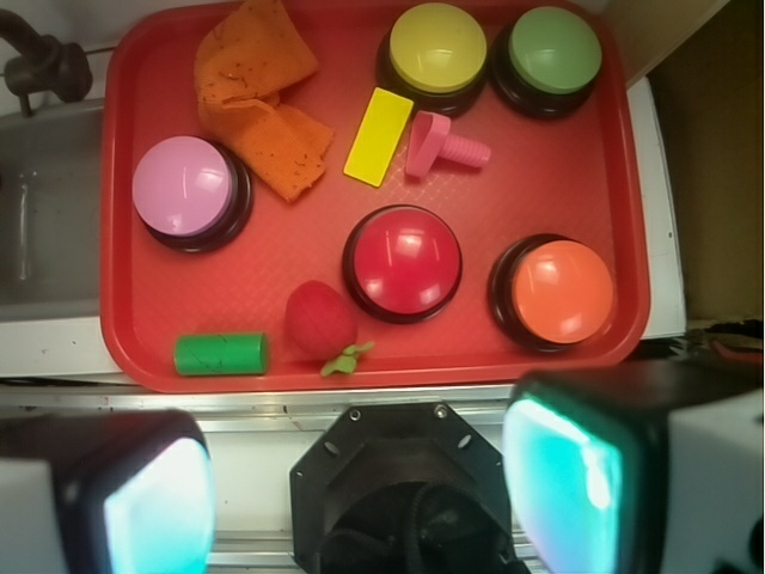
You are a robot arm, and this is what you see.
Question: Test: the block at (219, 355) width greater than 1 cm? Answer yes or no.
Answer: yes

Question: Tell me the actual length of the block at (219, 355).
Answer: 6.6 cm

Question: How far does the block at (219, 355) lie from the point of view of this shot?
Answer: 27.0 cm

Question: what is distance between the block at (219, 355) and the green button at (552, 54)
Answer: 32.7 cm

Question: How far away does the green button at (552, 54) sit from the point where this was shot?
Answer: 28.1 cm

